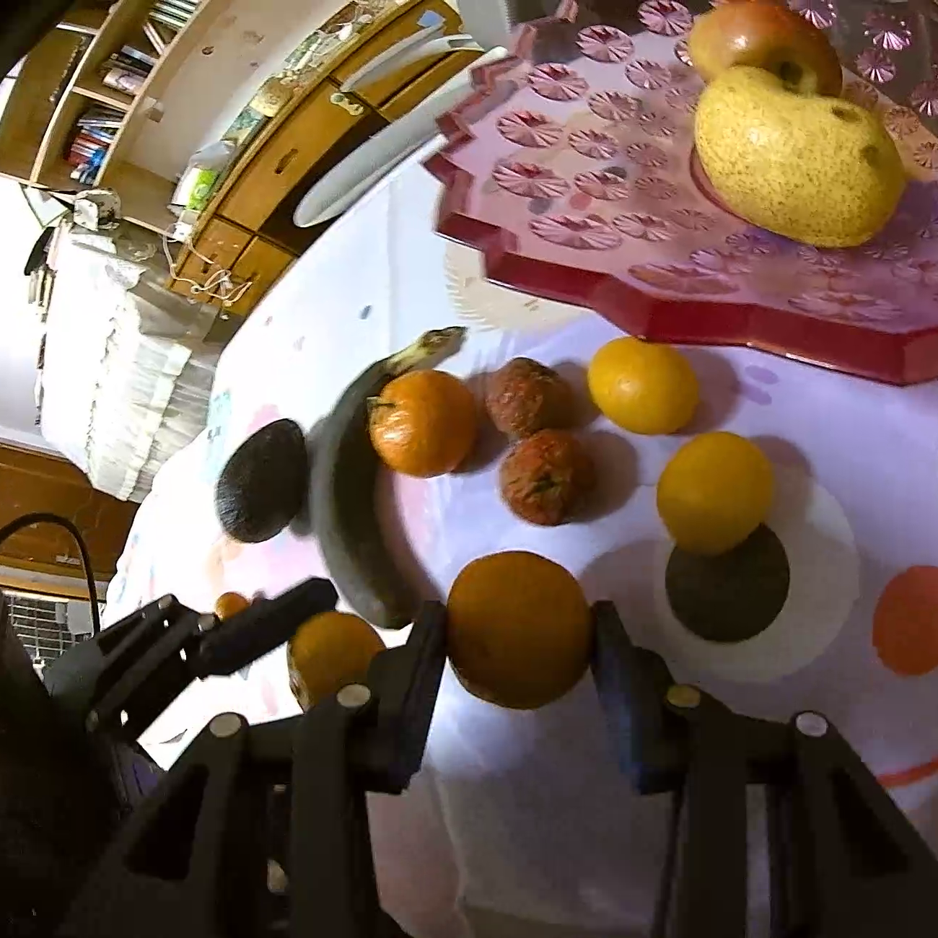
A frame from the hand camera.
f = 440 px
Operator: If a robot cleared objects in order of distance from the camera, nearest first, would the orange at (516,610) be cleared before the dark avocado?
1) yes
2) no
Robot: 1
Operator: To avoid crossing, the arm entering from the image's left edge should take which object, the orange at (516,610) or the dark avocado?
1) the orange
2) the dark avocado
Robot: 2
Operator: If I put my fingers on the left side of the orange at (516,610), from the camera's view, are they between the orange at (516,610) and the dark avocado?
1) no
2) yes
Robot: 2
